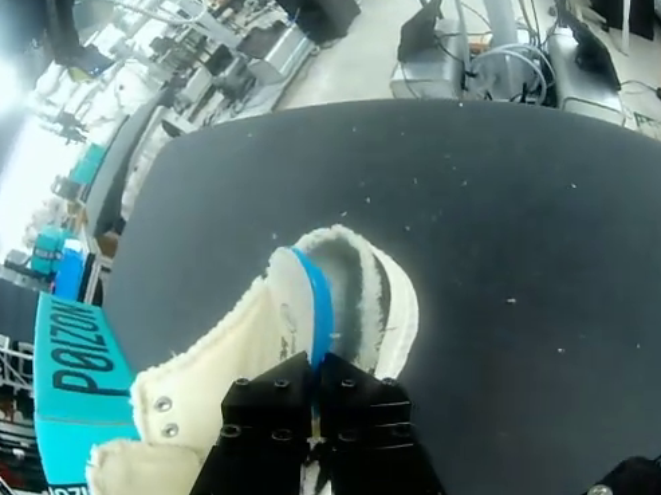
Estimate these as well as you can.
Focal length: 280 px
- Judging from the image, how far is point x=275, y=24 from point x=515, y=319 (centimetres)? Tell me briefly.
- Straight line: 213.6 centimetres.
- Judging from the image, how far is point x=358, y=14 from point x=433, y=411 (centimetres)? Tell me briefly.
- Straight line: 246.8 centimetres.
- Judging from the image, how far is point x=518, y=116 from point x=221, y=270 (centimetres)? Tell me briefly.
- Straight line: 27.2 centimetres.
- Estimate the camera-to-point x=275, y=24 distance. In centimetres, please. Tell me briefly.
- 148.5 centimetres from the camera.
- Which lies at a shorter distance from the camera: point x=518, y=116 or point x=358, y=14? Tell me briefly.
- Looks like point x=518, y=116.
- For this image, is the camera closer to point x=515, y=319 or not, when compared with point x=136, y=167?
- Yes
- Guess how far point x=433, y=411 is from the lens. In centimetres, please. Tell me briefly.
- That's 12.3 centimetres.
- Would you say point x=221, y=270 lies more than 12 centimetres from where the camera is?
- Yes
